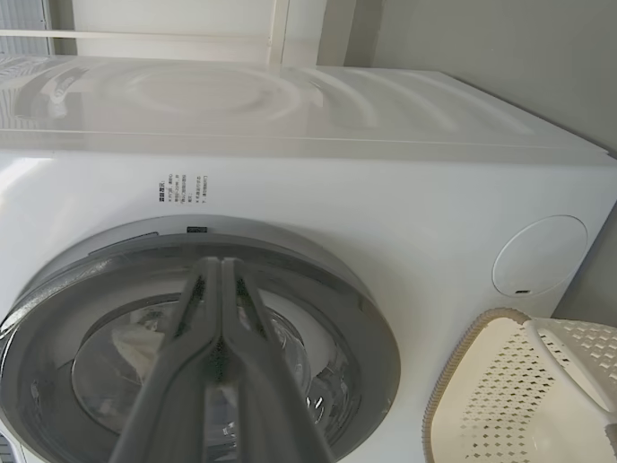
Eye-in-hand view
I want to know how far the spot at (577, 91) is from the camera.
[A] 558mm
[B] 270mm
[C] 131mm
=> A
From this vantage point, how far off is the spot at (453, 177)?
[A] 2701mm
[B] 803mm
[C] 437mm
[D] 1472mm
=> C
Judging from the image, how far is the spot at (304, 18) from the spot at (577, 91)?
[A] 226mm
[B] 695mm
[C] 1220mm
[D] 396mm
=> B
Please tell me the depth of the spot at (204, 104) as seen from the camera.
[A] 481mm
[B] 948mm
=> A
